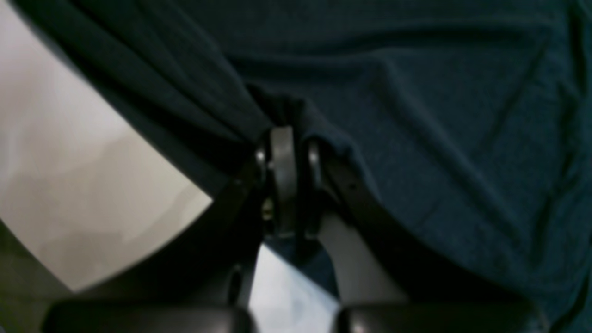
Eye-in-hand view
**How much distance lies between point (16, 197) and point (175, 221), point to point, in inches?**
Between point (16, 197) and point (175, 221), the distance is 4.0 in.

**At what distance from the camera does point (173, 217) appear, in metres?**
The camera sees point (173, 217) at a depth of 0.154 m.

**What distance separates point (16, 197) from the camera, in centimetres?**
The distance from the camera to point (16, 197) is 15.6 cm.

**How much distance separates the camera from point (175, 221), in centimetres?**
Along the camera's viewing axis, point (175, 221) is 15.4 cm out.

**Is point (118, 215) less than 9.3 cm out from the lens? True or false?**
False.

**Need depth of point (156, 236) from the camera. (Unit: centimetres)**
Looking through the camera, point (156, 236) is about 15.4 cm away.

